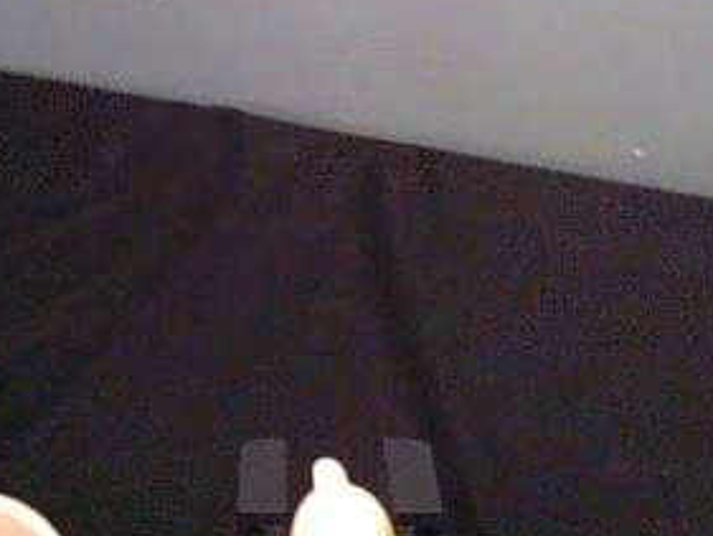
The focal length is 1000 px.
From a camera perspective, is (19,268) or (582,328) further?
(19,268)

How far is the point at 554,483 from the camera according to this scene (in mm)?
356

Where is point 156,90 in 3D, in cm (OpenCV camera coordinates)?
(-13.2, -11.7, 64.4)

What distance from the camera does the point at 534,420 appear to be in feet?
1.24

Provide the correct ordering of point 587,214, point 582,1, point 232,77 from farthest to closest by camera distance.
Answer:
point 232,77, point 587,214, point 582,1

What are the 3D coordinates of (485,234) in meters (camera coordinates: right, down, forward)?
(0.058, -0.016, 0.456)

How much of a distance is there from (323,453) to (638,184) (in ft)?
0.64

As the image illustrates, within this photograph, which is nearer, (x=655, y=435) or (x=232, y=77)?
(x=655, y=435)

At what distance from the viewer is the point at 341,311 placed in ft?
1.46

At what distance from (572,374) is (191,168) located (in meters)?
0.26

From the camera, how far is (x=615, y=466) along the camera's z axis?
14.00 inches

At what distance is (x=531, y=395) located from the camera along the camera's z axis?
38.5 cm

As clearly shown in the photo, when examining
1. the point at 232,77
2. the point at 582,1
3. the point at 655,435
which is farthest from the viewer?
the point at 232,77

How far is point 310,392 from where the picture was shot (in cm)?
41.4

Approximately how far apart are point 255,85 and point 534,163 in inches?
7.03

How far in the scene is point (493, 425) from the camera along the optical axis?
1.247 feet

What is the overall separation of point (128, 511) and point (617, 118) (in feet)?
0.87

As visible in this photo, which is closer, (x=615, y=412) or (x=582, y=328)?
(x=615, y=412)

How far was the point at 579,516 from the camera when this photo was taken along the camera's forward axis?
345 mm

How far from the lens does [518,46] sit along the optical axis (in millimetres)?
450

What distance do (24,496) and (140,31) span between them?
0.31 m

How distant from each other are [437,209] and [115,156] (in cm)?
22.4

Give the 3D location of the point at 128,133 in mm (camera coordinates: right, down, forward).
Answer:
(-142, -84, 610)
